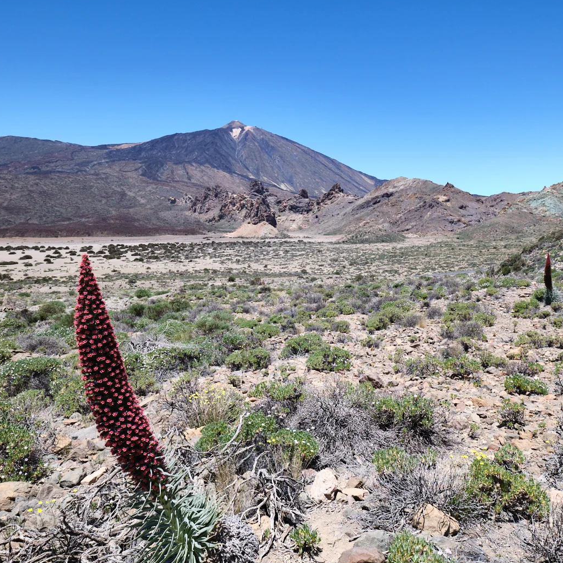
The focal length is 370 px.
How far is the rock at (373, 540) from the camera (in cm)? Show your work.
Edges: (354, 540), (390, 546)
True span ~ 28.8 cm
Span in pixels = sqrt((390 - 354)**2 + (546 - 540)**2) = 36 px
Distance from the camera = focal length * true span / span in pixels = 370 * 28.8 / 36 = 296.0 cm
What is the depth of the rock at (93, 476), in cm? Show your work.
Edges: (81, 484), (107, 468)
True span ~ 32.6 cm
Span in pixels = sqrt((107 - 81)**2 + (484 - 468)**2) = 31 px
Distance from the camera = focal length * true span / span in pixels = 370 * 32.6 / 31 = 389.1 cm
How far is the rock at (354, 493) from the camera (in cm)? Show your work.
Edges: (341, 491), (368, 492)
True span ~ 26.7 cm
Span in pixels = sqrt((368 - 341)**2 + (492 - 491)**2) = 27 px
Distance from the camera = focal length * true span / span in pixels = 370 * 26.7 / 27 = 365.9 cm
